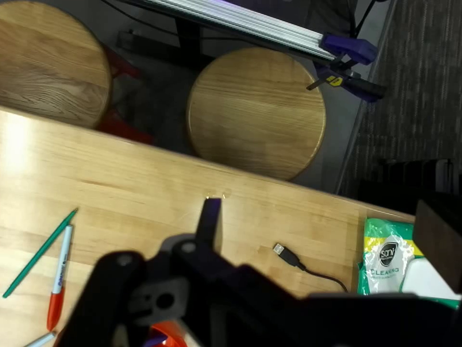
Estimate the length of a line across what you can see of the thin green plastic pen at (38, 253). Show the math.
True size ≈ 15.0 cm
Edge pixels: (3, 297), (77, 207)
Apparent size = √((77 - 3)² + (297 - 207)²) = 117 px
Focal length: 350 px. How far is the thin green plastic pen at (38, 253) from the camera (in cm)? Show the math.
Distance = focal length × true size / apparent size = 350 × 15.0 / 117 = 44.9 cm
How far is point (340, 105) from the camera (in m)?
1.43
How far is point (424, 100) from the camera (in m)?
1.46
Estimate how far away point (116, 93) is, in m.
1.34
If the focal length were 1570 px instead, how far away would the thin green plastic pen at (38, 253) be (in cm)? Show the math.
Distance = focal length × true size / apparent size = 1570 × 15.0 / 117 = 201.3 cm
